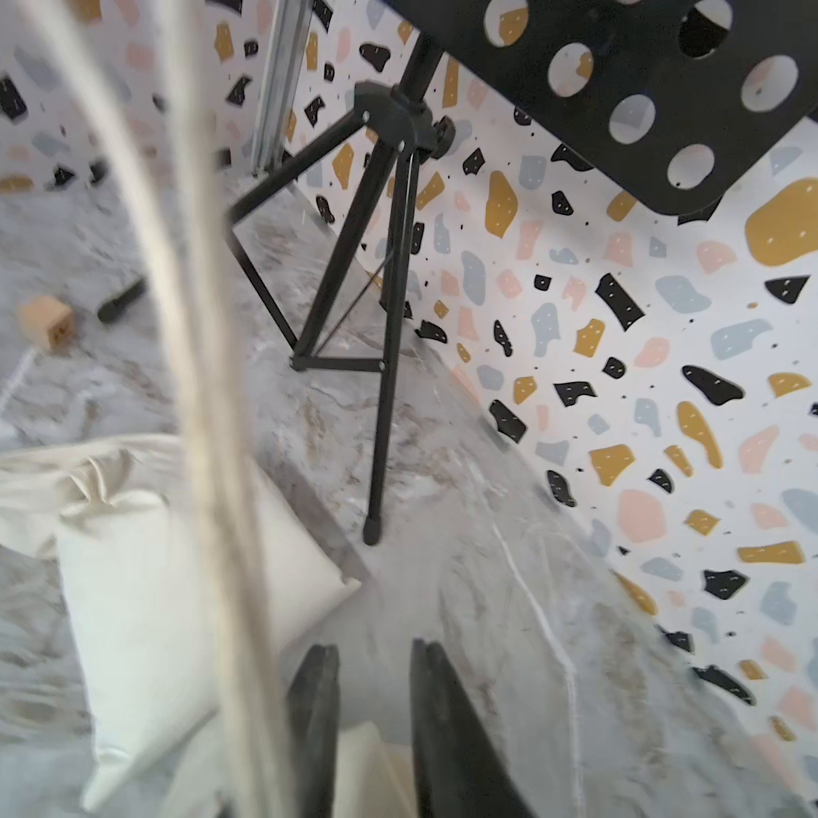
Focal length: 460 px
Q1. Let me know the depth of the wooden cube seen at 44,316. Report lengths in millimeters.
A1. Roughly 391 mm.

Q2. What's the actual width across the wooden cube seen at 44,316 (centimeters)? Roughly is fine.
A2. 4 cm

